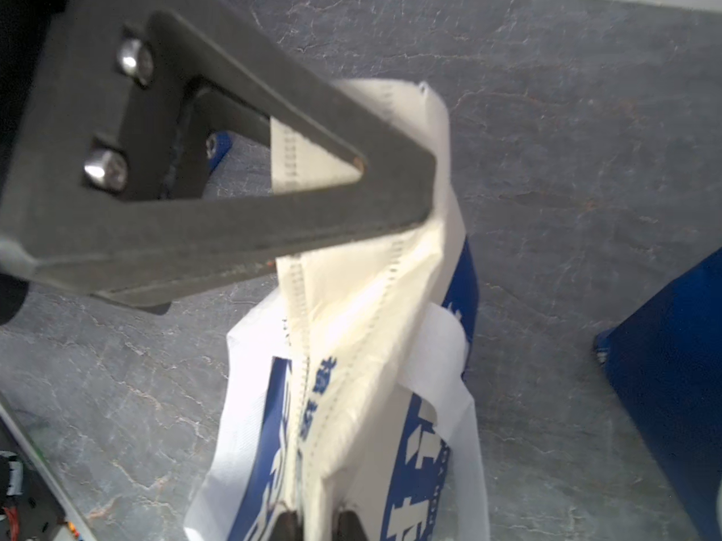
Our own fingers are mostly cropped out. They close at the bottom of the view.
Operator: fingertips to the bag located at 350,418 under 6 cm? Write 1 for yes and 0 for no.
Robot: 1
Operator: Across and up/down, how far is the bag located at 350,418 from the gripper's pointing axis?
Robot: 0.8 cm right; 3.0 cm up
